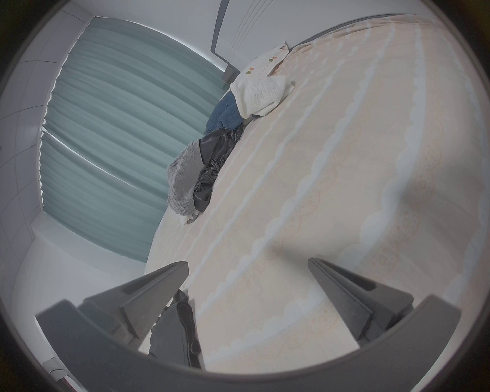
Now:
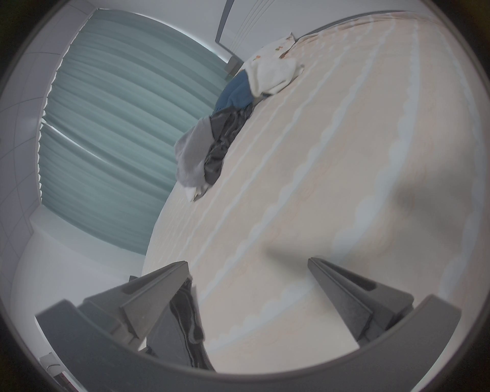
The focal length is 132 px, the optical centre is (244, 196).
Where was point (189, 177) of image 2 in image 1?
[179, 206]
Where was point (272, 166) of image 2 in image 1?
[250, 211]
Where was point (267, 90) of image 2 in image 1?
[255, 112]
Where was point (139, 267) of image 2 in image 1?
[141, 274]
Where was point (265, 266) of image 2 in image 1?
[236, 310]
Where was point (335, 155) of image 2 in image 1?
[307, 217]
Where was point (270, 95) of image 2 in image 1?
[259, 116]
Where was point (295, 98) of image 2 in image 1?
[281, 127]
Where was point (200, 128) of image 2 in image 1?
[190, 153]
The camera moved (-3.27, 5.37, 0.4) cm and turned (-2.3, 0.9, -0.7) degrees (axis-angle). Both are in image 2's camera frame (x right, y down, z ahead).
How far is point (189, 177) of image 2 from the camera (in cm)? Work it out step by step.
Same point in image 1: (179, 206)
Lens distortion: small
Corrected for the turn = (179, 206) rotated by (2.3, -0.9, 0.7) degrees = (176, 200)
Disparity in y = 200 - 177 = 23 px
Pixels from centre = 200 - 196 = 4 px
Depth = (focal length * move down - pixels from centre * move ahead) / disparity = (132 * 5.37 - 4 * 0.4) / 23 = (708.84 - 1.6) / 23 = 707.24 / 23 = 30.7 cm
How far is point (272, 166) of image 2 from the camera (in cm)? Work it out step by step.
Same point in image 1: (250, 211)
Lens distortion: small
Corrected for the turn = (250, 211) rotated by (2.3, -0.9, 0.7) degrees = (248, 206)
Disparity in y = 206 - 166 = 40 px
Pixels from centre = 206 - 196 = 10 px
Depth = (focal length * move down - pixels from centre * move ahead) / disparity = (132 * 5.37 - 10 * 0.4) / 40 = (708.84 - 4) / 40 = 704.84 / 40 = 17.6 cm
